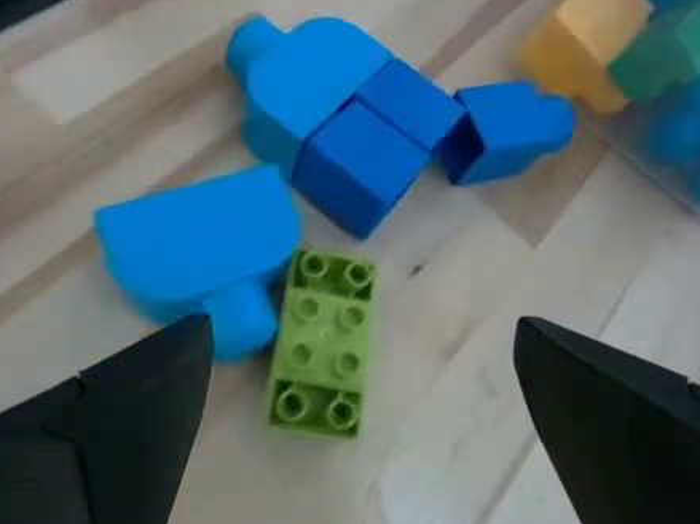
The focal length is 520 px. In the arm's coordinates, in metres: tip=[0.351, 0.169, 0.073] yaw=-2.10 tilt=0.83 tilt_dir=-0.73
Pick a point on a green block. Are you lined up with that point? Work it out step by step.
Green block: pixel (324, 338)
Going straight down, the gripper lands at: (306, 392)
Error right in the image ≈ 0.006 m
Error up in the image ≈ 0.017 m
Image right, in the arm's axes = (cos(yaw), sin(yaw)) = (cos(-2.10), sin(-2.10)) = (-0.505, -0.863)
Image up, in the arm's axes = (-sin(yaw), cos(yaw)) = (0.863, -0.505)
Move = error right * image right + error up * image up = 0.006 * (-0.505, -0.863) + 0.017 * (0.863, -0.505) = (0.012, -0.014) m
New position = tip + move = (0.351, 0.169) + (0.012, -0.014) = (0.363, 0.155) m
Distance to move = sqrt(0.012^2 + (-0.014)^2) = 0.018 m
Lined up (within 0.02 m)? 0.018 < 0.02, so yes
